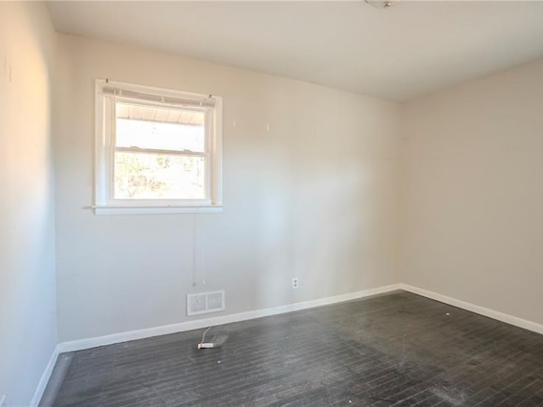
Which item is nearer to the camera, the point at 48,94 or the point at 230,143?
the point at 48,94

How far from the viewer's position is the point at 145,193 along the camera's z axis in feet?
9.14

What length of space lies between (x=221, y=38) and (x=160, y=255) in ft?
6.44

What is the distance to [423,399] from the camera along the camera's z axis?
1919mm

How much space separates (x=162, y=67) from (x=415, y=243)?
366 cm

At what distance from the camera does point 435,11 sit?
7.06 feet

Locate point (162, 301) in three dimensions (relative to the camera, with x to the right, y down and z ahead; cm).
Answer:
(-101, 90, 280)

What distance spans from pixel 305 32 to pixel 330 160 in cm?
159

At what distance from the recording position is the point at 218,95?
3.02 m

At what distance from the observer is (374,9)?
2.13 meters

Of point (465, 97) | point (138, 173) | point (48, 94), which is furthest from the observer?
point (465, 97)

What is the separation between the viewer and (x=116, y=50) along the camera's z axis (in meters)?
2.61

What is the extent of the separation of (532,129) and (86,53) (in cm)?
412

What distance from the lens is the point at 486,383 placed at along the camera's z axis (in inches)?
82.6

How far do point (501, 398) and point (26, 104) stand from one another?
340cm

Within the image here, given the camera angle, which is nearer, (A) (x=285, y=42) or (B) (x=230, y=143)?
(A) (x=285, y=42)

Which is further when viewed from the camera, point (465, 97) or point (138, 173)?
point (465, 97)

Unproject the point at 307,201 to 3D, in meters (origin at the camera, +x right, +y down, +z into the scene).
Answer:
(0.42, -0.03, 3.56)

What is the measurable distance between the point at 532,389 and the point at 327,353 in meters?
1.36

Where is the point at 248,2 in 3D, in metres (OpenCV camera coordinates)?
(-0.16, -1.37, 2.06)

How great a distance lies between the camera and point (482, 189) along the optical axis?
3343 mm

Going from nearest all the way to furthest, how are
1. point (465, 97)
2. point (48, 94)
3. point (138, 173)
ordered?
1. point (48, 94)
2. point (138, 173)
3. point (465, 97)

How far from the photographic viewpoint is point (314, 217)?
3608 mm
